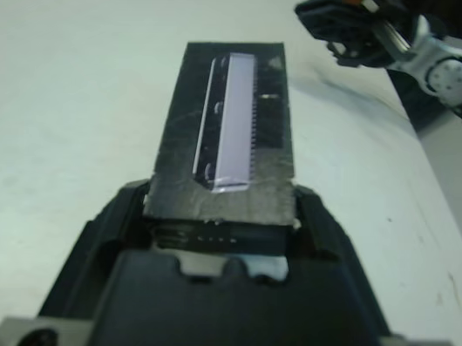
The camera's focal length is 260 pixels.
To grasp the box @ column 221, row 194, what opening width is needed, in millimeters? Number only.
=> 55
How far does the camera sit from the box @ column 221, row 194, in millimeters? Number only.
=> 95
